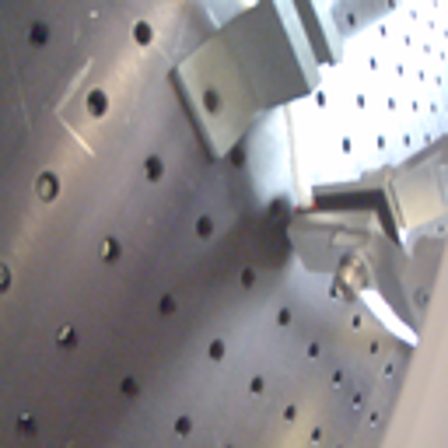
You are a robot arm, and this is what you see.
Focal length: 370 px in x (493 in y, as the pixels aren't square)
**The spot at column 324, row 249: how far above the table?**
About 29 millimeters.

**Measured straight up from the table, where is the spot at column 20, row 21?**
About 0 millimeters.

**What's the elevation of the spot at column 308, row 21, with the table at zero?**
About 23 millimeters.

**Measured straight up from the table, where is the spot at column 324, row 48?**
About 26 millimeters.

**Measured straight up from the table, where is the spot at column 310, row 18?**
About 24 millimeters.

